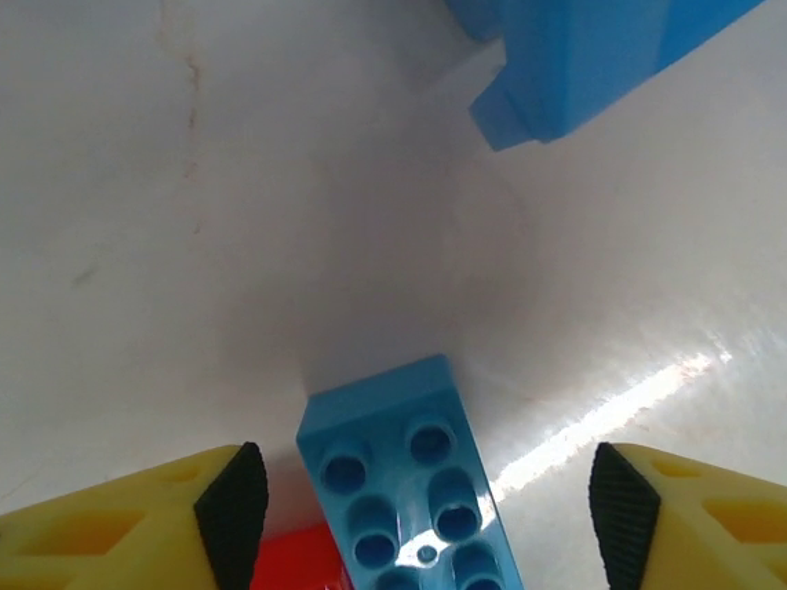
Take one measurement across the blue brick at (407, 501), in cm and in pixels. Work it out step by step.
True size ~ 3.1 cm
Edges: (330, 527), (486, 475)
Size in the image = sqrt((486 - 330)**2 + (527 - 475)**2) = 164 px
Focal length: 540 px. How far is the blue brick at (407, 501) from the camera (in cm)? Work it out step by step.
Distance from the camera = focal length * true size / size in the image = 540 * 3.1 / 164 = 10.2 cm
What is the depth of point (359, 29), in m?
0.107
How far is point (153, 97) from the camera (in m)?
0.107
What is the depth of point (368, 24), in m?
0.107
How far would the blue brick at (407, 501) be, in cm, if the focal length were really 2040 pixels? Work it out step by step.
Distance from the camera = focal length * true size / size in the image = 2040 * 3.1 / 164 = 38.6 cm
